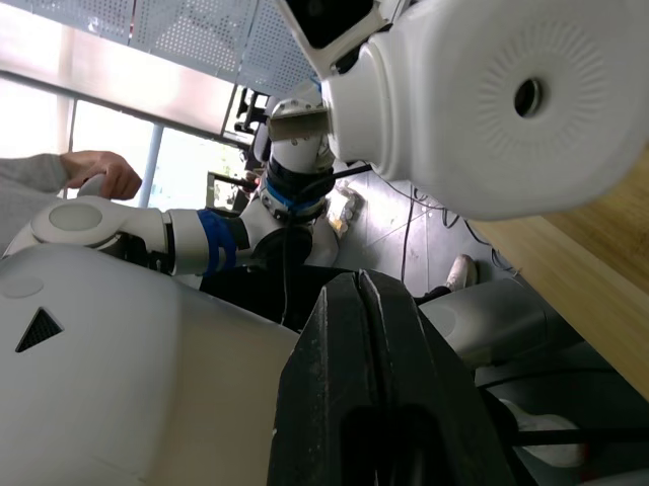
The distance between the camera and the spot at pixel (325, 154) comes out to 34.7 cm.
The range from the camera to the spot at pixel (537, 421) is 90.5 cm.
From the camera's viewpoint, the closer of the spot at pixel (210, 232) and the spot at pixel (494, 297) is the spot at pixel (210, 232).
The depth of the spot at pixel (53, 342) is 20.5 cm.
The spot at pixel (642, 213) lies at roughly 27.9 cm from the camera.
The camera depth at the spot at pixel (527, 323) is 45.8 cm.
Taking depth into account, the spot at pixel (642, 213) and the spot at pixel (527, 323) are 21.4 cm apart.
